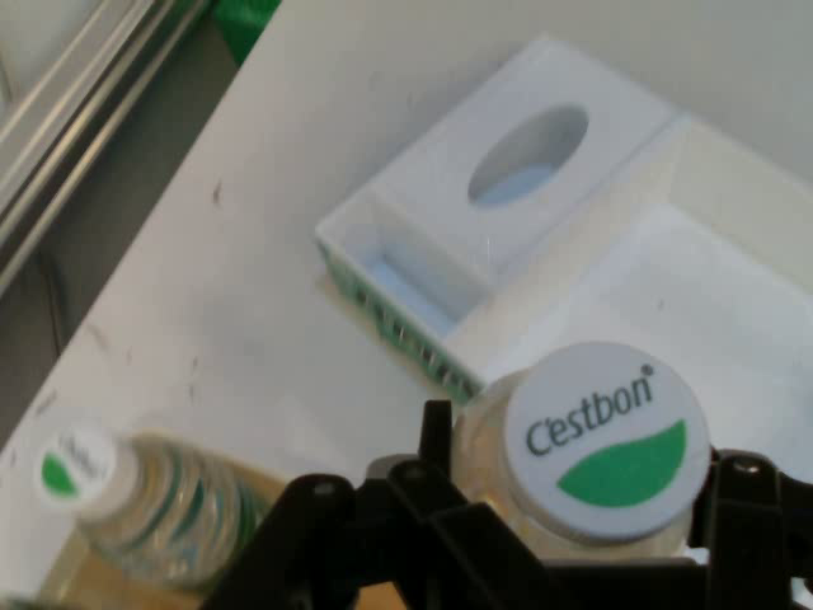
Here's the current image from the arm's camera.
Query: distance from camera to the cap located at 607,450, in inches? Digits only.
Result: 5.3
